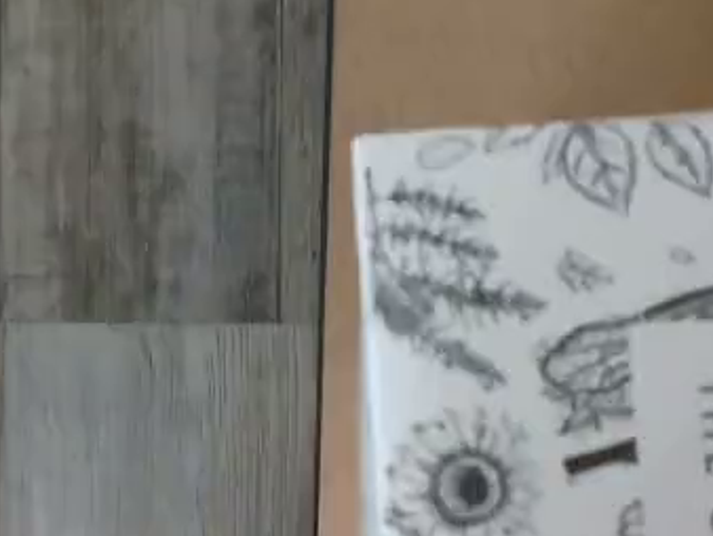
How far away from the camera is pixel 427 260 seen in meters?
0.123

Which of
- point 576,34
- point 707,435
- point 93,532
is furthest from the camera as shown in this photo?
point 93,532

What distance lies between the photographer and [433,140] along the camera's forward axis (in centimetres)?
12.5

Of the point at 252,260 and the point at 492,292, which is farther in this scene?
the point at 252,260

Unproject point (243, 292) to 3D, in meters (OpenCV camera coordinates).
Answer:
(-0.034, 0.007, 0.382)

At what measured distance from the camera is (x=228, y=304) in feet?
1.250

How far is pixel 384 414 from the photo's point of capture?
0.121 metres

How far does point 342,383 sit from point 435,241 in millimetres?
183

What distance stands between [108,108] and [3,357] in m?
0.082

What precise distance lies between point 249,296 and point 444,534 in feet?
0.881

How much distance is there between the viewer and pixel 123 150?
0.391 m

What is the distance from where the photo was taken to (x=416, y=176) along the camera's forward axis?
125 millimetres

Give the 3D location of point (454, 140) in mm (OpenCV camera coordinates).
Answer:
(10, -12, 125)

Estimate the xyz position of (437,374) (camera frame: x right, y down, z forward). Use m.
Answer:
(0.008, 0.010, 0.120)

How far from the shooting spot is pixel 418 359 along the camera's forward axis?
0.396ft

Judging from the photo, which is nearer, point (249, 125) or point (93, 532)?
point (93, 532)

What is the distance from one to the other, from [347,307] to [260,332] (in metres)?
0.078

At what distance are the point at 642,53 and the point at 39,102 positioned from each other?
18.4cm

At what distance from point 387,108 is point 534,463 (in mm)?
208

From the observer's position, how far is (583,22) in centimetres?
31.7

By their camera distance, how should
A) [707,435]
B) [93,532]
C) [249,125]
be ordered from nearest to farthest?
[707,435], [93,532], [249,125]

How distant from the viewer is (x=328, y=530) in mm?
297

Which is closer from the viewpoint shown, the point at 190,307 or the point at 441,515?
the point at 441,515
